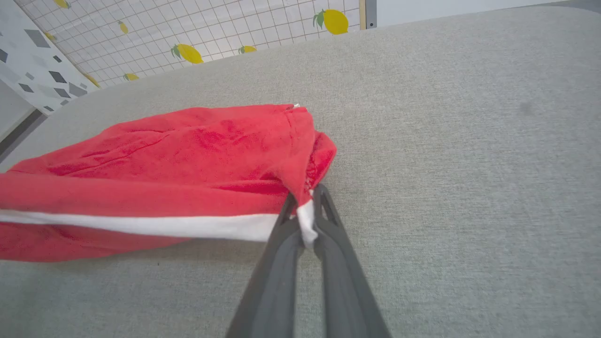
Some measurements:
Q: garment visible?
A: yes
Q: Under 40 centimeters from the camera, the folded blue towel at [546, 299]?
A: not in frame
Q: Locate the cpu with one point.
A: no cpu in this image
